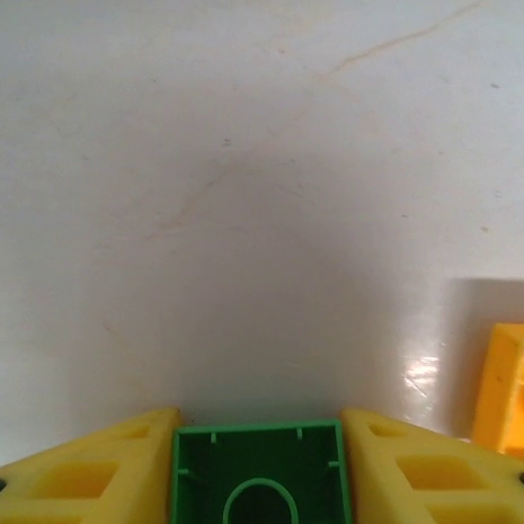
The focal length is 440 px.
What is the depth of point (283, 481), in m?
0.082
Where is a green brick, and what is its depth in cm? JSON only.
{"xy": [246, 480], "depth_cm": 8.4}
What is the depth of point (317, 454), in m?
0.082
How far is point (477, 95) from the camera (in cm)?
7.7
